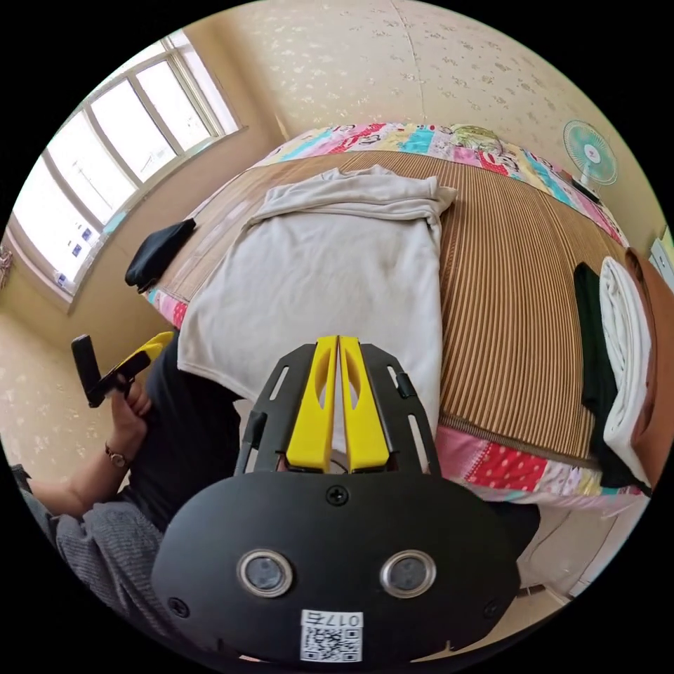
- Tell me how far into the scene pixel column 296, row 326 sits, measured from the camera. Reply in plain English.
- Estimated at 27.2 centimeters.
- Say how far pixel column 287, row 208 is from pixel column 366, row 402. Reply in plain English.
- Best guess: 47.2 centimeters.
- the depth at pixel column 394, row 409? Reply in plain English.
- Maybe 7.5 centimeters.
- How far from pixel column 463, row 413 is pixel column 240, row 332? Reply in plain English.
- Around 32.5 centimeters, point to point.
